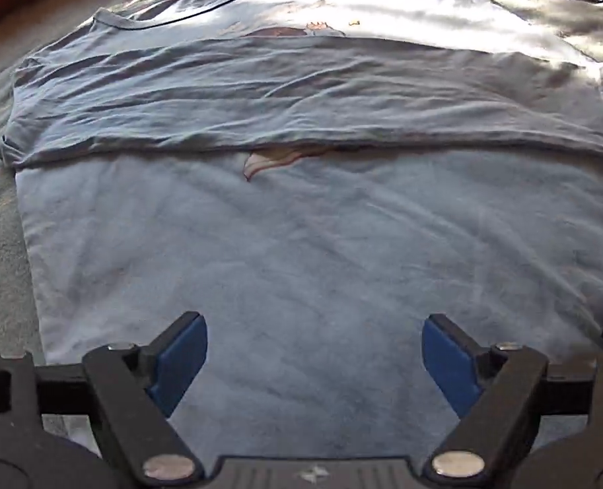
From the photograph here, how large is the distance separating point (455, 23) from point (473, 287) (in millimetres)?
228

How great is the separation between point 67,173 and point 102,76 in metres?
0.111

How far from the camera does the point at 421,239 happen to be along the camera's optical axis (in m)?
0.208

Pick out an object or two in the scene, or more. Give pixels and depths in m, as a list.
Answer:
- blue T-shirt (319, 237): 0.216 m

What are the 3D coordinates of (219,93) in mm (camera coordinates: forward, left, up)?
(293, 51, 93)

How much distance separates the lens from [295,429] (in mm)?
162

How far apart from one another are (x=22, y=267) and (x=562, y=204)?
27.1 centimetres

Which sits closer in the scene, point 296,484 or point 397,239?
point 296,484

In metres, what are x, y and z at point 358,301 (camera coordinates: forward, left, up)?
(0.192, -0.022, -0.023)

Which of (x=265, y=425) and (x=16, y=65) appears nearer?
(x=265, y=425)

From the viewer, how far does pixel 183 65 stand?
0.321 metres

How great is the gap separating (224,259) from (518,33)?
26.1 centimetres

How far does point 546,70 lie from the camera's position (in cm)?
27.1

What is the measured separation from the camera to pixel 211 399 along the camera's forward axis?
17.2 cm

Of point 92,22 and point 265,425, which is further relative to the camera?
point 92,22

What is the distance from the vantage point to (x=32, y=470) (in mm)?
54

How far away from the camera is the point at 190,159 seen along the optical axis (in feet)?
0.858

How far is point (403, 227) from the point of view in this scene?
21.4 cm
